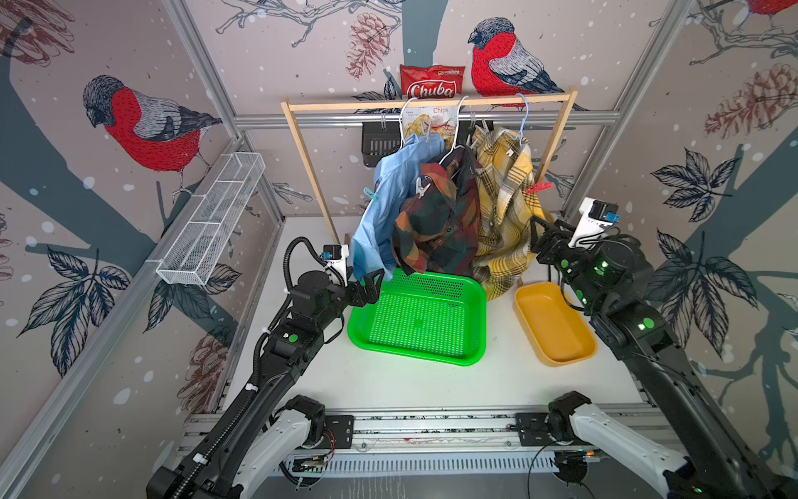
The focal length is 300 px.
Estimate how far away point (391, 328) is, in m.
0.92
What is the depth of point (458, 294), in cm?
96.4
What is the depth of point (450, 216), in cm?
81.0
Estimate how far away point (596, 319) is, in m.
0.47
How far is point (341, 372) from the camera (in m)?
0.85
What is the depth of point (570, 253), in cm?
53.8
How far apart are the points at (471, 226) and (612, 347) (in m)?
0.56
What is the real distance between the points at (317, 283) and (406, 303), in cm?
47.6
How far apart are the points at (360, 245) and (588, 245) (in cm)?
46.1
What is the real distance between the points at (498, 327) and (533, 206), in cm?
44.6
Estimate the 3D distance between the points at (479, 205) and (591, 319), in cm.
54.2
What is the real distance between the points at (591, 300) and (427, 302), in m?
0.56
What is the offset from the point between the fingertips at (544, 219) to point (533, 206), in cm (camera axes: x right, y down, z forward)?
-1.4, -3.0, 1.9
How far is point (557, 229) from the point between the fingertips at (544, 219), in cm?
8.7
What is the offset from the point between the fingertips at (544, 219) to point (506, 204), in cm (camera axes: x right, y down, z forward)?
-5.9, -3.9, 6.4
